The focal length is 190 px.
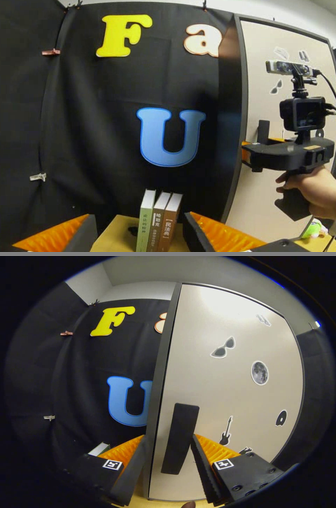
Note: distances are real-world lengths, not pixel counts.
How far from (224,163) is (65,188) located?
0.747 m

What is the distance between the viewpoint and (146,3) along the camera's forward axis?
0.863 metres

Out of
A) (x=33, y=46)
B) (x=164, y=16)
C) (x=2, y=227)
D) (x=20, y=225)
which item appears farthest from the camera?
(x=164, y=16)

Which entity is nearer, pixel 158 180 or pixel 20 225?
pixel 20 225

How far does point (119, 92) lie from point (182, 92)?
0.301 meters

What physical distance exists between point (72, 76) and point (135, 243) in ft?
2.975

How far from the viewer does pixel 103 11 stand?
32.83 inches

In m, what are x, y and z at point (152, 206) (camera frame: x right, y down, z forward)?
(-0.041, 0.291, 0.534)

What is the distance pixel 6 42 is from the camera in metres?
0.425

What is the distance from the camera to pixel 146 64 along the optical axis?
2.837ft

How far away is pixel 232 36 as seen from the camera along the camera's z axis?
1.641 feet

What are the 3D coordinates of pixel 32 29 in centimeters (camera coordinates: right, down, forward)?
(-58.3, -51.1, 55.7)

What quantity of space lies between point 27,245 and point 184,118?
0.839 meters

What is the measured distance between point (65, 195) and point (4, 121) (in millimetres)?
528

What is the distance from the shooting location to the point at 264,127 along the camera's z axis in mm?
406

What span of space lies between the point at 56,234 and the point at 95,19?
3.656ft

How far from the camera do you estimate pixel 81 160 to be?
0.807m

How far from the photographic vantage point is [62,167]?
0.767 meters

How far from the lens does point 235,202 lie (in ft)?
1.487

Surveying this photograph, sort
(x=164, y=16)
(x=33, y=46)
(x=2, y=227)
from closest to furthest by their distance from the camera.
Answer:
(x=2, y=227) < (x=33, y=46) < (x=164, y=16)

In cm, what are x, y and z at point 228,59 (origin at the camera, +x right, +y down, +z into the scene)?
(21.6, -25.8, 58.0)

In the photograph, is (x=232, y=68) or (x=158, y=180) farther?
(x=158, y=180)

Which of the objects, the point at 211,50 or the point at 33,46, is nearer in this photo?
the point at 33,46
